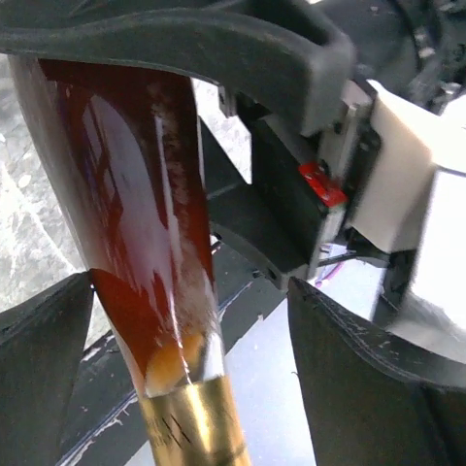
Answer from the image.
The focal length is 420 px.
Q: How far away is the gold cap at x=192, y=422 from the hand's fingertips in centimeters? Return JSON.
A: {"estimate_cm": 4.5}
Q: Test item: indicate whether the bottle at x=110, y=116 is located left or right of the gripper. Return JSON.
A: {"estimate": "left"}
Q: How far to go forward till I'm level with the bottle at x=110, y=116 in centimeters? Return JSON.
A: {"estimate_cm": 3.1}
